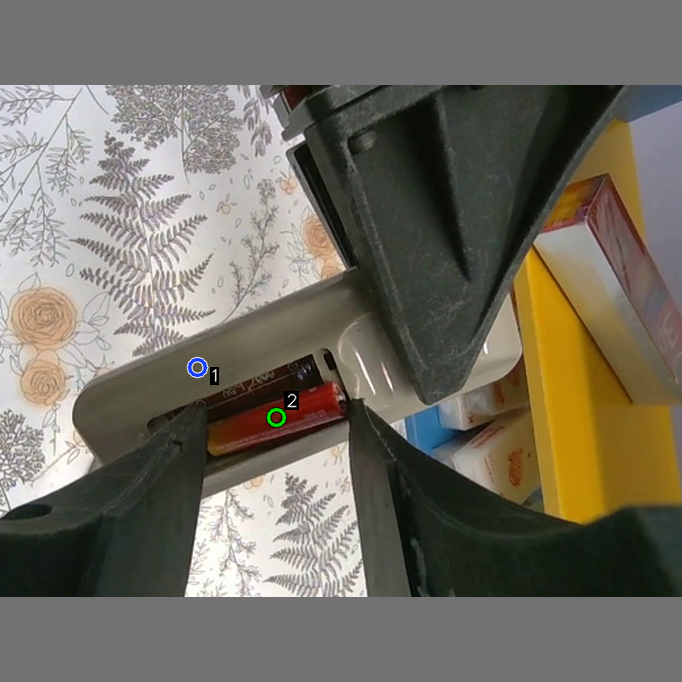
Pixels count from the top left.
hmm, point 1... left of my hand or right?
Left.

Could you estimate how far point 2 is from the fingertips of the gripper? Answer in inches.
0.2 in.

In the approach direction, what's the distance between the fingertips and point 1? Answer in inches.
0.2 in.

